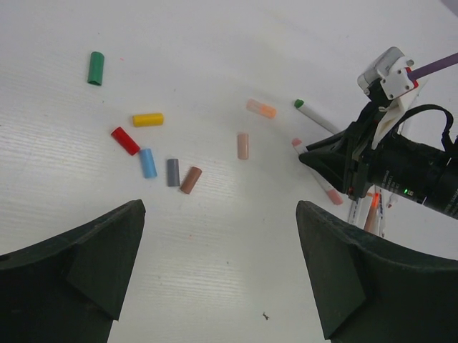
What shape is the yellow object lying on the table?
It is a short, narrow cylinder.
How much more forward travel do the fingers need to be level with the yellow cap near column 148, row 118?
About 14.9 centimeters.
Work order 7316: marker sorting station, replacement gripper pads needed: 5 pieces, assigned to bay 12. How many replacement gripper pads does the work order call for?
5 pieces
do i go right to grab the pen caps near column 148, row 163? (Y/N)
N.
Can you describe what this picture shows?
A pale tabletop is scattered with small colored pieces that look like pen caps, with a black robotic arm and gripper holding a marker-like object on the right and two dark gripper fingers in the foreground.
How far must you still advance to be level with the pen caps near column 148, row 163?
About 11.2 centimeters.
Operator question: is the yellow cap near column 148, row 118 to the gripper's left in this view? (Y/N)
Y.
